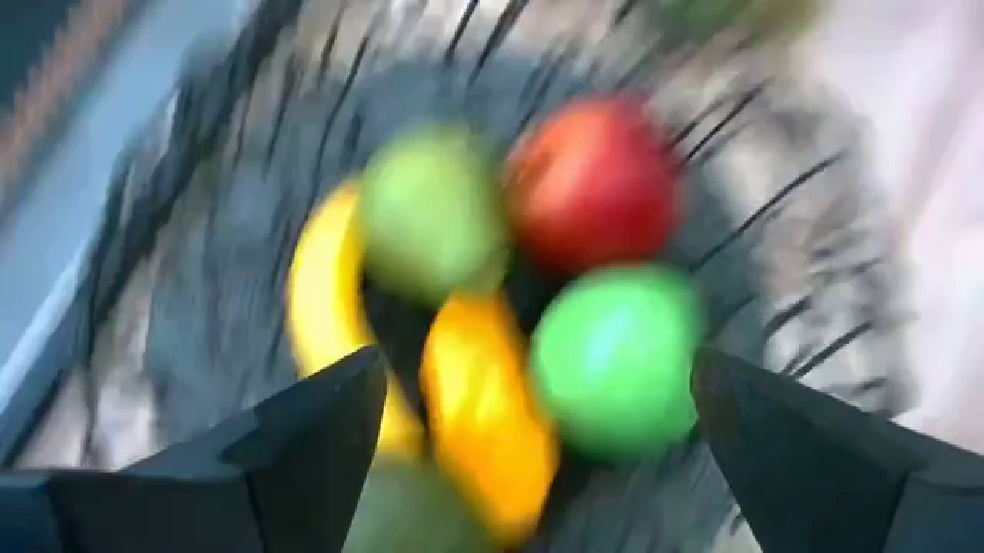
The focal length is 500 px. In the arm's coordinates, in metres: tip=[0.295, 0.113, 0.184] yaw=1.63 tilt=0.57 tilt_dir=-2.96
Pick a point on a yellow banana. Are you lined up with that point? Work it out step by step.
Yellow banana: pixel (314, 300)
Where the gripper would land: (540, 379)
Error right in the image ~ -0.107 m
Error up in the image ~ 0.037 m
Image right, in the arm's axes = (cos(yaw), sin(yaw)) = (cos(1.63), sin(1.63)) = (-0.059, 0.998)
Image up, in the arm's axes = (-sin(yaw), cos(yaw)) = (-0.998, -0.059)
Move = error right * image right + error up * image up = -0.107 * (-0.059, 0.998) + 0.037 * (-0.998, -0.059) = (-0.031, -0.109) m
Target = tip + move = (0.295, 0.113) + (-0.031, -0.109) = (0.264, 0.004) m
Distance to move = sqrt((-0.031)**2 + (-0.109)**2) = 0.113 m
Lined up (within 0.02 m)? 0.113 >= 0.02, so no
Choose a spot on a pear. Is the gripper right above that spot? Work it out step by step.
Pear: pixel (431, 208)
Where the gripper would land: (540, 379)
Error right in the image ~ -0.044 m
Error up in the image ~ 0.070 m
Image right, in the arm's axes = (cos(yaw), sin(yaw)) = (cos(1.63), sin(1.63)) = (-0.059, 0.998)
Image up, in the arm's axes = (-sin(yaw), cos(yaw)) = (-0.998, -0.059)
Move = error right * image right + error up * image up = -0.044 * (-0.059, 0.998) + 0.070 * (-0.998, -0.059) = (-0.067, -0.048) m
Target = tip + move = (0.295, 0.113) + (-0.067, -0.048) = (0.228, 0.065) m
Distance to move = sqrt((-0.067)**2 + (-0.048)**2) = 0.082 m
Lined up (within 0.02 m)? 0.082 >= 0.02, so no
